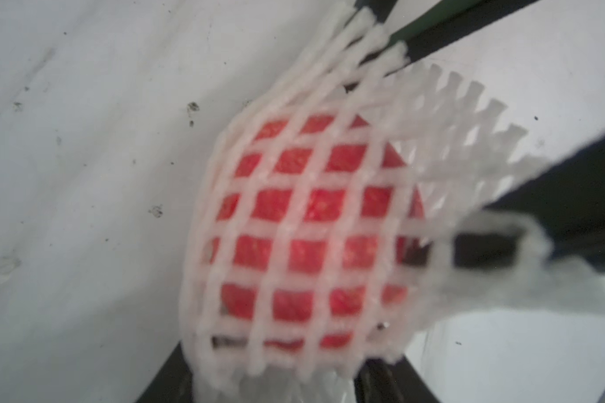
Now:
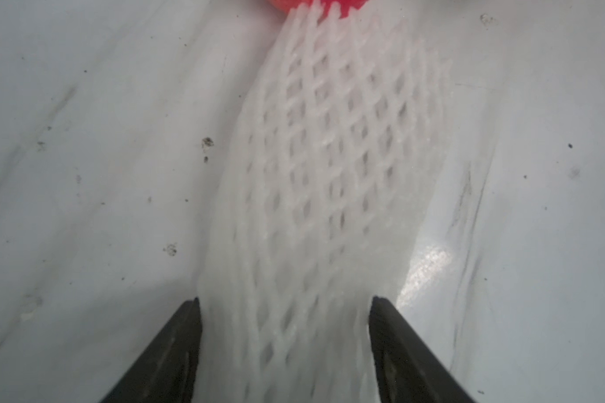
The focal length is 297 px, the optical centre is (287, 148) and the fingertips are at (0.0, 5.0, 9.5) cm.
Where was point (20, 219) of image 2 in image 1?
out of view
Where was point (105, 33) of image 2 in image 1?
out of view
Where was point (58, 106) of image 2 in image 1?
[36, 67]
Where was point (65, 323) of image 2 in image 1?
[46, 284]
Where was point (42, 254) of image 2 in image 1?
[20, 215]
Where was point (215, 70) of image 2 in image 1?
[200, 37]
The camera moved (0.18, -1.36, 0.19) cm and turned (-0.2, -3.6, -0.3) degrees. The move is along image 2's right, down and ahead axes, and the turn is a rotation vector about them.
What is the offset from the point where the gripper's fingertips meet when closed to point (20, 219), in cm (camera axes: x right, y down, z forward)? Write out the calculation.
Match in image 1: out of view, so can't triangulate
Depth by eye ≈ 10.0 cm
Right of the camera ≈ -9.0 cm
Down from the camera ≈ 2.2 cm
Offset = (right, down, depth) − fingertips = (-9.0, 2.2, 10.0) − (0.0, 5.0, 9.5) = (-9.0, -2.8, 0.5) cm
Is that point where the fingertips would close? no
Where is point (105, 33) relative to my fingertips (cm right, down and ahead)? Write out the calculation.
Match in image 1: out of view, so can't triangulate
Depth by eye ≈ 11.9 cm
Right of the camera ≈ -7.3 cm
Down from the camera ≈ -4.3 cm
Offset = (right, down, depth) − fingertips = (-7.3, -4.3, 11.9) − (0.0, 5.0, 9.5) = (-7.3, -9.3, 2.4) cm
Is that point where the fingertips would close? no
